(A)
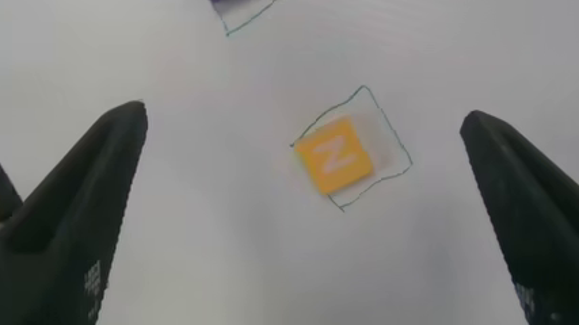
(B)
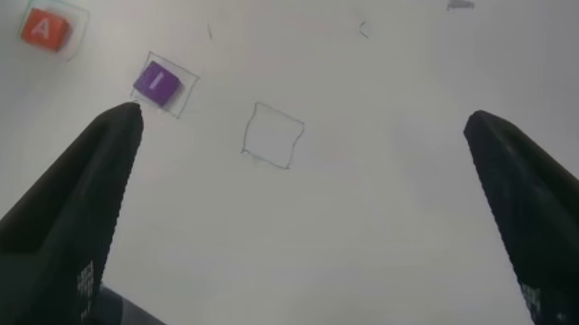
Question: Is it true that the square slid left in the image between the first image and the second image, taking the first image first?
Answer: yes

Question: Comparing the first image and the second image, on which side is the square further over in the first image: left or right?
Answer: right

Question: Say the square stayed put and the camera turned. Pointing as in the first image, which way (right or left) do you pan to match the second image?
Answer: right

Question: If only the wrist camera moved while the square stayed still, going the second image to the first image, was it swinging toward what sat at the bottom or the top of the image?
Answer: the top

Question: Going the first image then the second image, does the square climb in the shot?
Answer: yes

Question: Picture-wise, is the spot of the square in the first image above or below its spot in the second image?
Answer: below

